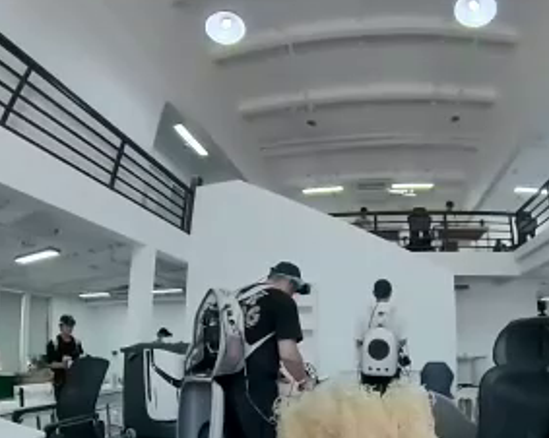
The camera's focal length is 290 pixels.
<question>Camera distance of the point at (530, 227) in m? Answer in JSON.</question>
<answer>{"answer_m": 4.27}</answer>
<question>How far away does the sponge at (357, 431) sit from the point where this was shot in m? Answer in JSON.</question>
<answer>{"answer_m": 0.08}</answer>
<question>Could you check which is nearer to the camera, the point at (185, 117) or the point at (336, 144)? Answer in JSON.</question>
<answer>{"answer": "point at (185, 117)"}</answer>
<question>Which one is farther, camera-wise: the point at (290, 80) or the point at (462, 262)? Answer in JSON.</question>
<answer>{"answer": "point at (290, 80)"}</answer>
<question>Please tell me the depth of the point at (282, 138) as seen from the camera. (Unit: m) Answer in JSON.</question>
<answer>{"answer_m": 6.99}</answer>
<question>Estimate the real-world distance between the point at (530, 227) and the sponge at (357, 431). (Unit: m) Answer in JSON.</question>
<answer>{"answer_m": 6.28}</answer>
